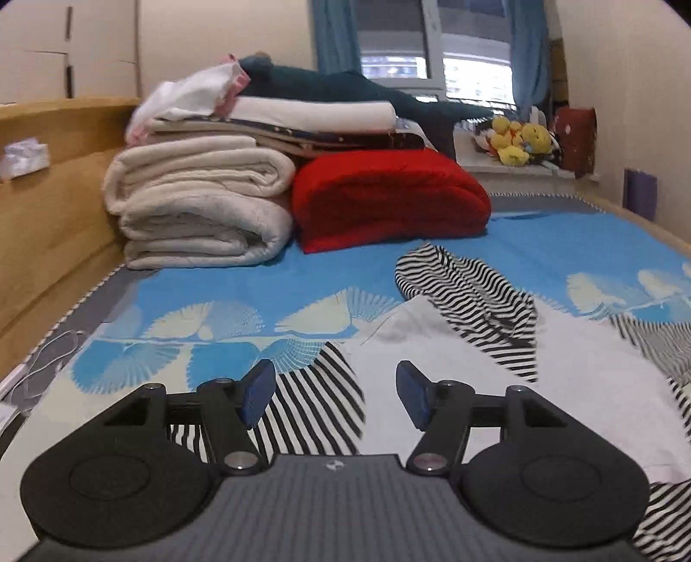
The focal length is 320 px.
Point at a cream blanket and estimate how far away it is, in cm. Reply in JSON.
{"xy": [231, 164], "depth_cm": 80.2}
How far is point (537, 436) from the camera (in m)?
0.060
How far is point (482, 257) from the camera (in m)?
0.768
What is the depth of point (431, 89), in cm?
182.4
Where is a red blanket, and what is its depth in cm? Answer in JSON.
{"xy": [358, 198], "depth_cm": 80.5}
